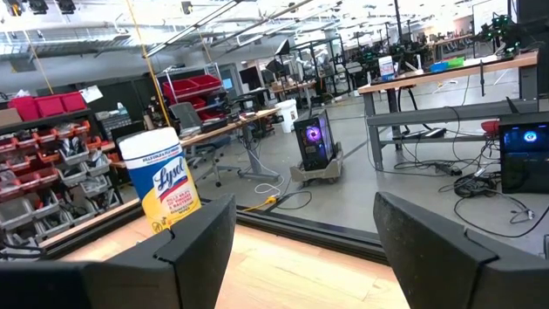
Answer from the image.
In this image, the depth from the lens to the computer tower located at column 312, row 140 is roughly 2.53 m.
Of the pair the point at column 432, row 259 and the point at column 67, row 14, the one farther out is the point at column 67, row 14.
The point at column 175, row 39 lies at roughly 4.65 m from the camera.
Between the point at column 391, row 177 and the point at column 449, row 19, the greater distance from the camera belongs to the point at column 449, row 19.
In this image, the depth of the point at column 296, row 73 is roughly 4.69 m.
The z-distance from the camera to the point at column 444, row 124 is 2.65 m.
